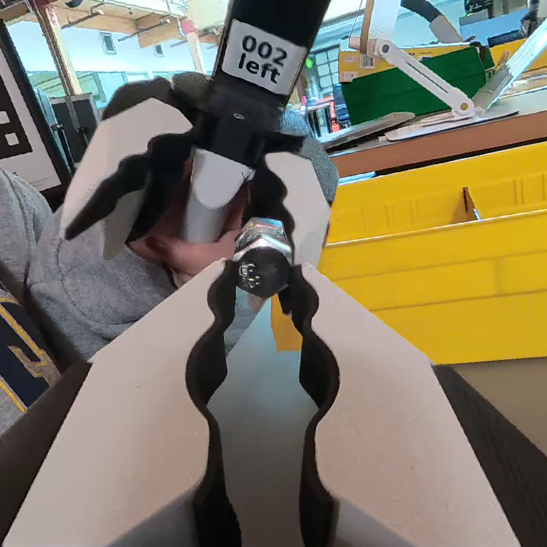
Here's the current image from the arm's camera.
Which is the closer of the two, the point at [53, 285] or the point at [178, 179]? the point at [178, 179]
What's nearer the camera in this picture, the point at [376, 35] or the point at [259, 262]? the point at [259, 262]
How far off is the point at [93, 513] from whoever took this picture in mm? approximately 66 mm
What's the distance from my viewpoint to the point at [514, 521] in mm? approximately 65 mm
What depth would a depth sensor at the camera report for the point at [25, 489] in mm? approximately 69 mm
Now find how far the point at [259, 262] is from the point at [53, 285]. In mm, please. approximately 243 mm
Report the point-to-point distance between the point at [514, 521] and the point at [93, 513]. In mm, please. approximately 57 mm
